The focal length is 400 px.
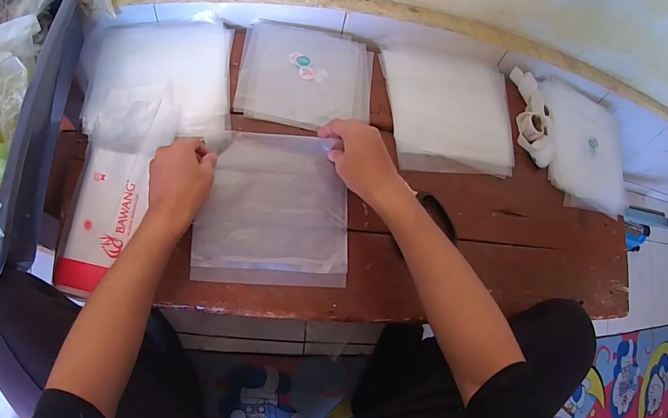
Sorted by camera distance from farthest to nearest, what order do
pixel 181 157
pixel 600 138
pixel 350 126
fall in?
pixel 600 138, pixel 350 126, pixel 181 157

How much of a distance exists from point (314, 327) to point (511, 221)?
43.2 centimetres

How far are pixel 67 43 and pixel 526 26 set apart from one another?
780 mm

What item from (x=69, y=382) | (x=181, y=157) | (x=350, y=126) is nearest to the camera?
(x=69, y=382)

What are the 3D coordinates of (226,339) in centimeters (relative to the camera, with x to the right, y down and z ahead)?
(-20.4, 25.4, 73.0)

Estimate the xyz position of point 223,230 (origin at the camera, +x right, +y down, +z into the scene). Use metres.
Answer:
(-0.139, 0.026, 0.493)

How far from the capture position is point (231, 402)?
0.70 metres

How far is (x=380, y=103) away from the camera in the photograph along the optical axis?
1.919 feet

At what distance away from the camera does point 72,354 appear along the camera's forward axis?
0.919 feet

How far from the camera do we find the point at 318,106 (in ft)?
1.85

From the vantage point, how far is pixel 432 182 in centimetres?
57.0

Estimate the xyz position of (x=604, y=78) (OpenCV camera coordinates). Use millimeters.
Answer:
(612, -292, 698)

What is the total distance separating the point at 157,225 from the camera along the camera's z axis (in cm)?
38.1

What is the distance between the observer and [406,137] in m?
0.57

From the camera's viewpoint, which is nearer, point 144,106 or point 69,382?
point 69,382

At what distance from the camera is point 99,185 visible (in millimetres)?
455

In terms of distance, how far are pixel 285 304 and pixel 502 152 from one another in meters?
0.41

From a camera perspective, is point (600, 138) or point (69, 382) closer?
point (69, 382)

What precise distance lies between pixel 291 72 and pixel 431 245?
331 millimetres

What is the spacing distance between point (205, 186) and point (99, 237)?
0.517 feet

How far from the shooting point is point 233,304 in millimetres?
474

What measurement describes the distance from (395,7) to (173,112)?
393mm
